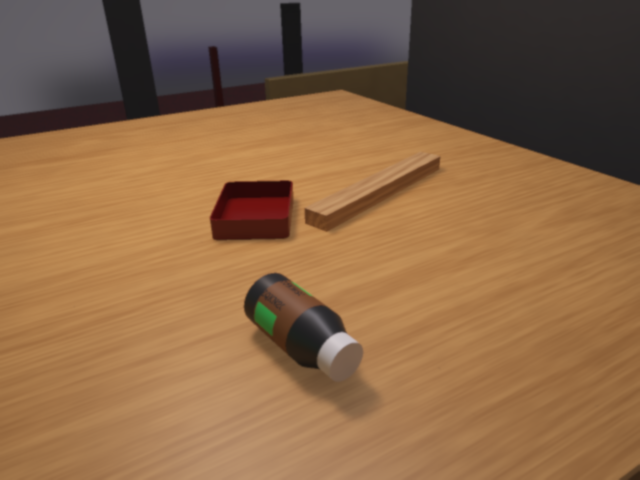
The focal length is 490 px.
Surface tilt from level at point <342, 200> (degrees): 1
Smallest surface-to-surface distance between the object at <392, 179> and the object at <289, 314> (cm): 14.6
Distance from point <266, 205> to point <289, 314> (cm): 28.1
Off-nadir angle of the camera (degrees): 62
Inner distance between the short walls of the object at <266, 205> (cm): 10.8
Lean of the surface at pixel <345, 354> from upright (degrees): 0
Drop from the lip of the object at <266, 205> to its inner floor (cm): 2.3
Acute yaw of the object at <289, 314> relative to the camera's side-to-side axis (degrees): 52
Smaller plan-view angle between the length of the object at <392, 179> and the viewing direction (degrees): 42
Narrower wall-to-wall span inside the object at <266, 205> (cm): 8.2
